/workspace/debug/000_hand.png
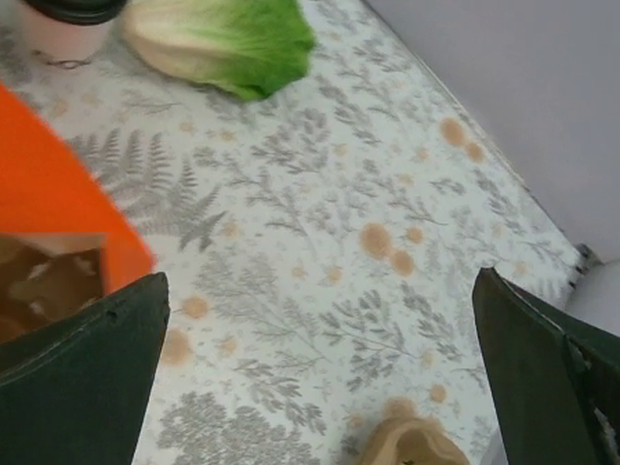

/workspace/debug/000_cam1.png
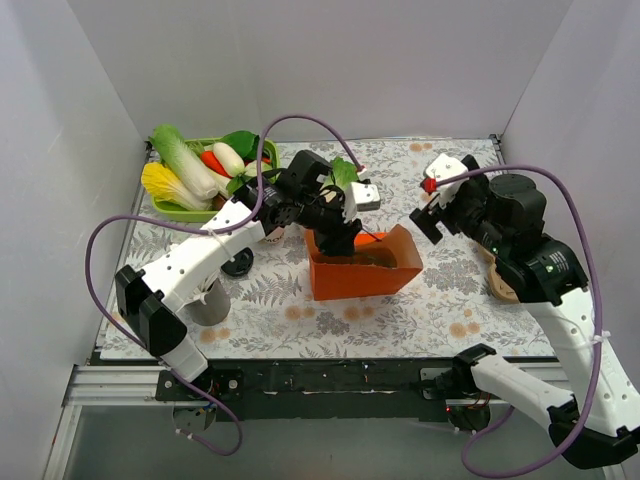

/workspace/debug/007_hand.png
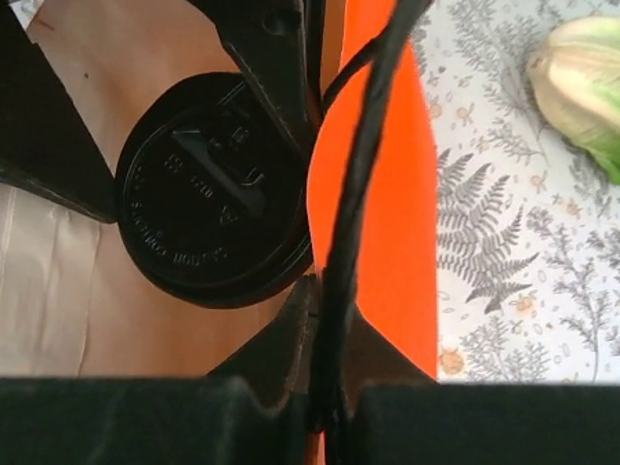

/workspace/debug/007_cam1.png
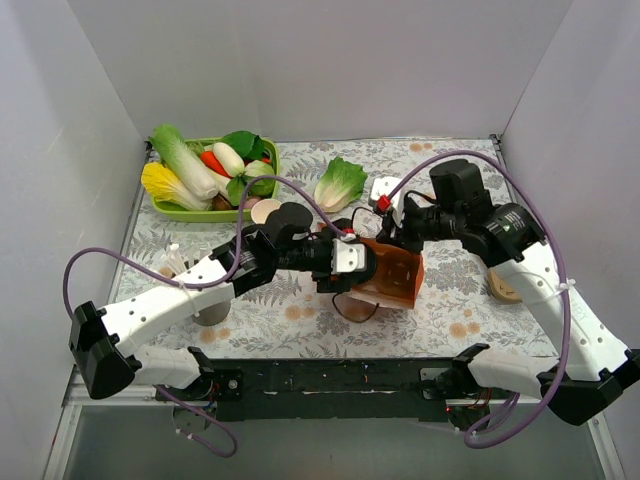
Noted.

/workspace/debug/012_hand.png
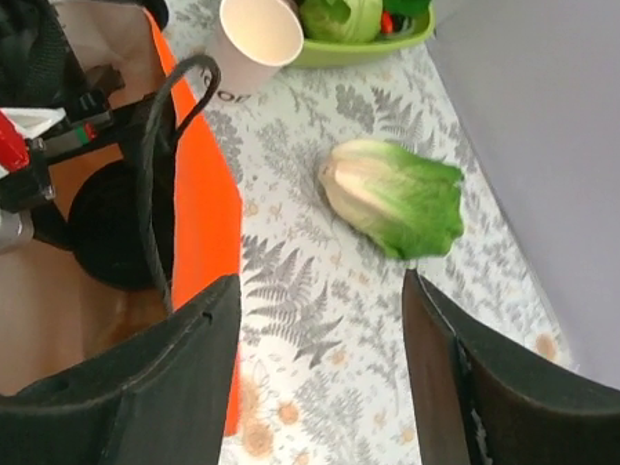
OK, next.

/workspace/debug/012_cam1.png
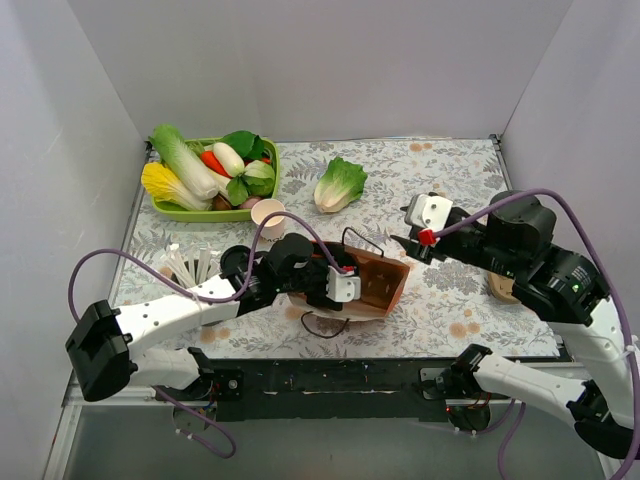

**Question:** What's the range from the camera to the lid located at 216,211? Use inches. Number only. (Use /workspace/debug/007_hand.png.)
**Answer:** 7.5

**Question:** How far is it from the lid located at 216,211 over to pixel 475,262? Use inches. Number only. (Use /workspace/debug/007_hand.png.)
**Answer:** 12.5

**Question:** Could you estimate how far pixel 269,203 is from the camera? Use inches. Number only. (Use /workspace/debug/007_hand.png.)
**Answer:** 7.2

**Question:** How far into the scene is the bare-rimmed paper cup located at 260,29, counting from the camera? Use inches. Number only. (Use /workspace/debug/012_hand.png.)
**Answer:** 22.3

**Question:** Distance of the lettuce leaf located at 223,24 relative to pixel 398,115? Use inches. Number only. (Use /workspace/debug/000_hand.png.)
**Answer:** 10.1

